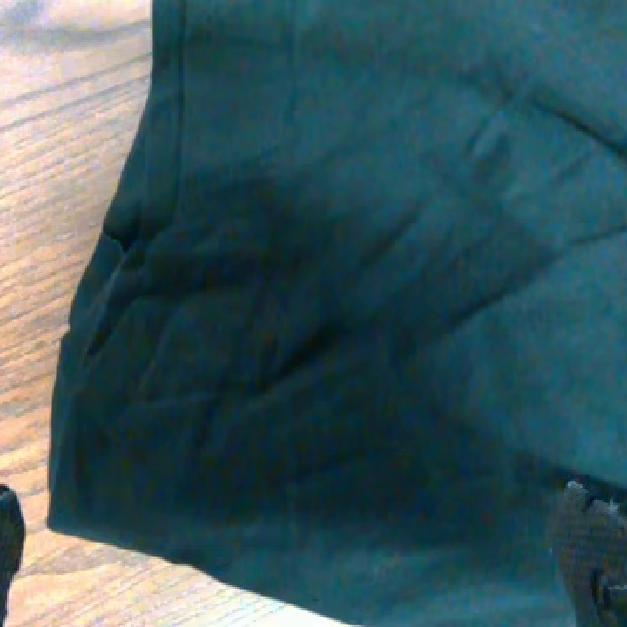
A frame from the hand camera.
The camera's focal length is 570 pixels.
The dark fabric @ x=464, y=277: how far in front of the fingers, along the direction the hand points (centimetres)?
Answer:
13.7 cm
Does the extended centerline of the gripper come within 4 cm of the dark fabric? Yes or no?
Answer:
No
